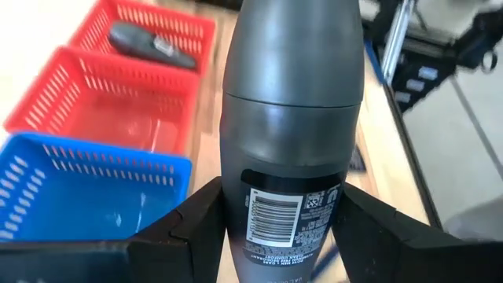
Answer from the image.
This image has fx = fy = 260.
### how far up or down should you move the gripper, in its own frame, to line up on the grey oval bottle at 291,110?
Up 4.1 cm

